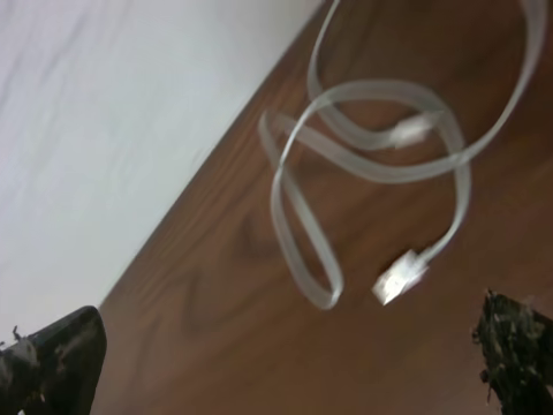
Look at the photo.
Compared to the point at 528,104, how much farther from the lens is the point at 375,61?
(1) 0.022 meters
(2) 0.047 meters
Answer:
2
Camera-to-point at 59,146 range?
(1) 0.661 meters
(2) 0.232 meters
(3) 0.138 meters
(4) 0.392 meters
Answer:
2
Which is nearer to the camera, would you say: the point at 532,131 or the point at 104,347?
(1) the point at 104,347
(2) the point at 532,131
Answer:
1
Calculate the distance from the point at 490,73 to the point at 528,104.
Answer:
0.024 meters
